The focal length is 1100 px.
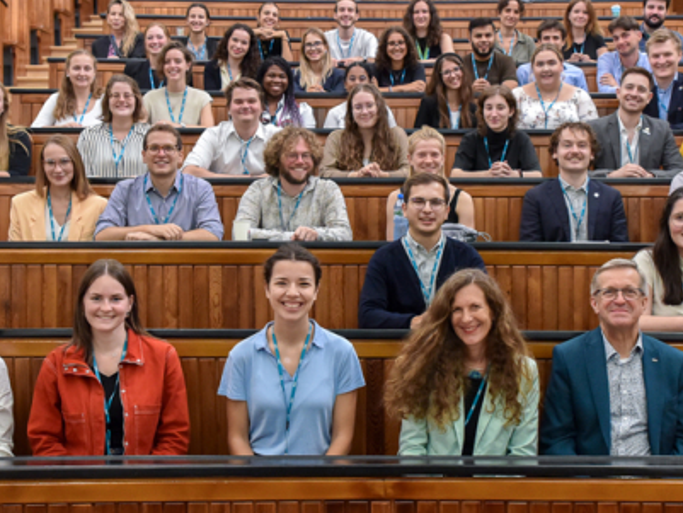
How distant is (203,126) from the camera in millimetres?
4105

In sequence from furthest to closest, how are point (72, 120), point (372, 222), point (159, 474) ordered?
point (72, 120), point (372, 222), point (159, 474)

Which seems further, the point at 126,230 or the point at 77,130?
the point at 77,130

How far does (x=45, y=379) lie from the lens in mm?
2208

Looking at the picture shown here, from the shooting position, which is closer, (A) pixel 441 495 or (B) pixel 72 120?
(A) pixel 441 495

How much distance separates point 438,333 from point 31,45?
4959 mm

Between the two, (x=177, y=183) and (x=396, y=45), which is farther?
(x=396, y=45)

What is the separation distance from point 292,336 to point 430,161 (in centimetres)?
99

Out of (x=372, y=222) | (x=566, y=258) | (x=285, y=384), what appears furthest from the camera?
(x=372, y=222)

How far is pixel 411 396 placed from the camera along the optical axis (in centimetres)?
208

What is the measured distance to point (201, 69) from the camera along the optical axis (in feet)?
16.0

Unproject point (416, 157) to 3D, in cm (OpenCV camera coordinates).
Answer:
(21, -28, 308)

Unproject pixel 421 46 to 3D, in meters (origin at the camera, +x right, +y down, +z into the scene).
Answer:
(0.37, -0.97, 5.06)

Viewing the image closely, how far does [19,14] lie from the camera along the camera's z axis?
19.9ft

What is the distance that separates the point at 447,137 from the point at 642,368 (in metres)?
1.85

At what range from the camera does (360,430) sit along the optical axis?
7.79 ft

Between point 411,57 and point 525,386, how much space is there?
2.80 meters

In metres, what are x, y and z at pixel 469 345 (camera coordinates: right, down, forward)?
(0.25, 0.17, 2.12)

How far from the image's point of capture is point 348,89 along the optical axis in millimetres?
4186

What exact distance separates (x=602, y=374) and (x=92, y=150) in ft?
6.81

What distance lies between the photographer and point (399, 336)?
2.36m

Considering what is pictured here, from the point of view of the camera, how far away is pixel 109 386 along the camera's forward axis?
221cm

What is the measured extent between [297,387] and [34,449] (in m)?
0.54
